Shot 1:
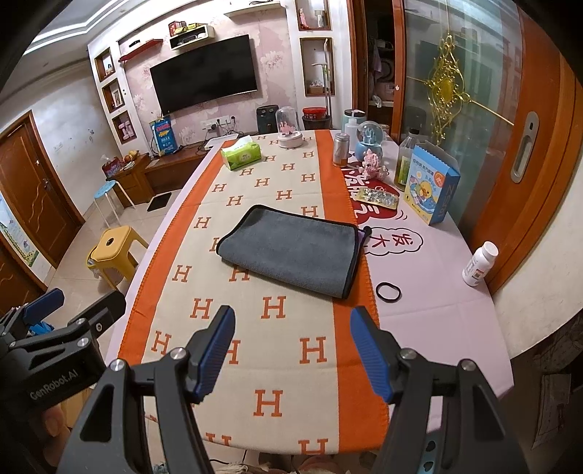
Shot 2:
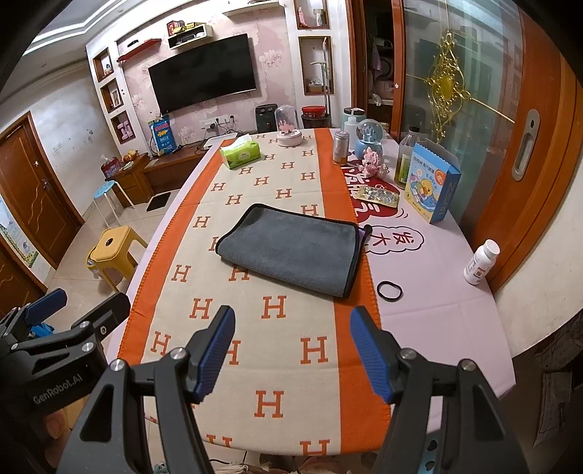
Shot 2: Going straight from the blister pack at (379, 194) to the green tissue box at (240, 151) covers 20.0 in.
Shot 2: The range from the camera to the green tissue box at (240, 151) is 29.4 in.
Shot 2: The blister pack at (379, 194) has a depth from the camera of 22.8 in.
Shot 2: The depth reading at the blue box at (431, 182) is 17.4 in.
